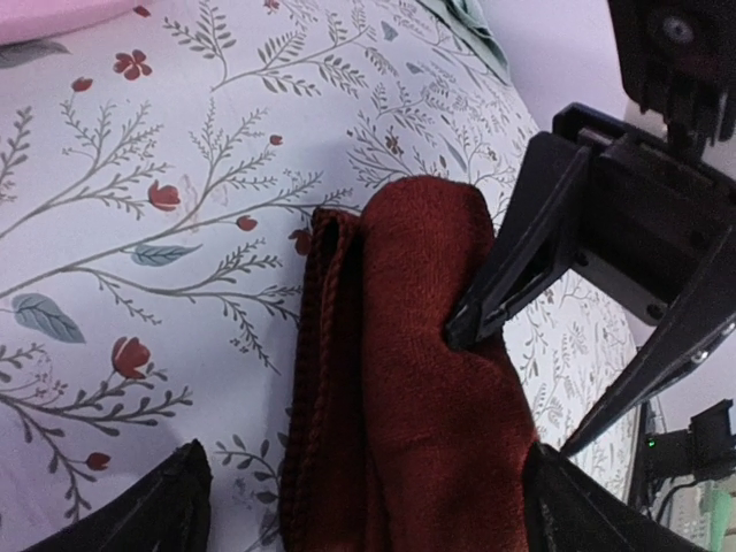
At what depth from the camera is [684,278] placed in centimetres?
10.9

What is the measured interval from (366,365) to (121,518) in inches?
3.29

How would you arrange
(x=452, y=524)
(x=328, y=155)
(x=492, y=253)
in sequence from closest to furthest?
(x=452, y=524) → (x=492, y=253) → (x=328, y=155)

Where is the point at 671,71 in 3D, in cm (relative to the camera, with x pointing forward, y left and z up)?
(6.6, -7.3, 4.7)

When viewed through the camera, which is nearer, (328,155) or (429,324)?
(429,324)

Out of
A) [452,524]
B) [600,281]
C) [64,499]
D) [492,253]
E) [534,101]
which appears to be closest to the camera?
[64,499]

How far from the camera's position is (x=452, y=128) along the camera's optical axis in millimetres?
276

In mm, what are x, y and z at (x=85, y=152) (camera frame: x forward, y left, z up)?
(100, 90, 38)

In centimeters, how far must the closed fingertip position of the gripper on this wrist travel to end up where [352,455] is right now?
3.1

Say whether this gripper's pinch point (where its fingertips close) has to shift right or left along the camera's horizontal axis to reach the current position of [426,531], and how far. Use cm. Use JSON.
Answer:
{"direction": "right", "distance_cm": 1.7}

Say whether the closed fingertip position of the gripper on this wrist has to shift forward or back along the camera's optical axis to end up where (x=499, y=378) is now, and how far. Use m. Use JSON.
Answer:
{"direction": "forward", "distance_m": 0.018}

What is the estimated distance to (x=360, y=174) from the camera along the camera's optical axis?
0.185 m

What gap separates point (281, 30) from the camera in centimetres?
18.4

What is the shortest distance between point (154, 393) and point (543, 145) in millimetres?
143

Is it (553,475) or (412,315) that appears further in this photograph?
(412,315)

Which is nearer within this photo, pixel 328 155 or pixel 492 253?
pixel 492 253

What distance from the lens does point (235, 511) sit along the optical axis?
0.097 metres

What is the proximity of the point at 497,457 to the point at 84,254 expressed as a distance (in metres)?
0.131

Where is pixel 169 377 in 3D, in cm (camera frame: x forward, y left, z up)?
(10.0, 5.6, -3.1)

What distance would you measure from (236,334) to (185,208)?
0.045 metres

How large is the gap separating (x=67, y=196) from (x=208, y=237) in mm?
49

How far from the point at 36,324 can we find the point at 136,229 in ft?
0.140

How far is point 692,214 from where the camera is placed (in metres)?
0.090

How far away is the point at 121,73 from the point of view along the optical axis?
0.115m

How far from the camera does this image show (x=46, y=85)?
0.308ft

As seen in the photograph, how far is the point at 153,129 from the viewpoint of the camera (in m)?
0.120

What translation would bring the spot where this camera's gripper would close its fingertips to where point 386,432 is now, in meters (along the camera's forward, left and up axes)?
(0.016, -0.006, 0.004)
